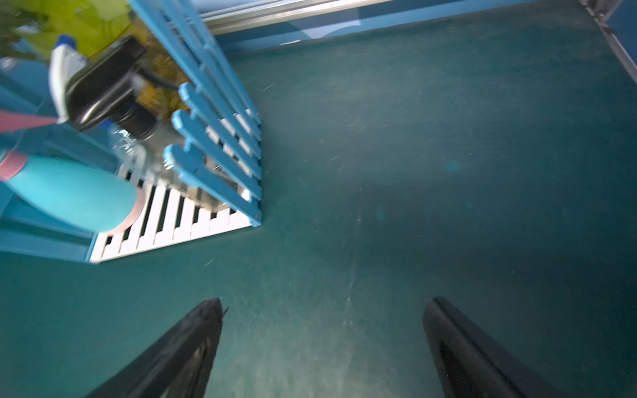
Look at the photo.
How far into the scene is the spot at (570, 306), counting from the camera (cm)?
22.0 centimeters
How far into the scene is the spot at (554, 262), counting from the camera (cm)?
23.7 centimeters
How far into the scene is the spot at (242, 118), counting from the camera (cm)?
35.8 centimeters
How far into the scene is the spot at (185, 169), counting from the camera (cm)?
20.7 centimeters
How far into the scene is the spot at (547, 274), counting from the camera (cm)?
23.4 centimeters
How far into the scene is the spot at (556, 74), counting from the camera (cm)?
33.2 centimeters
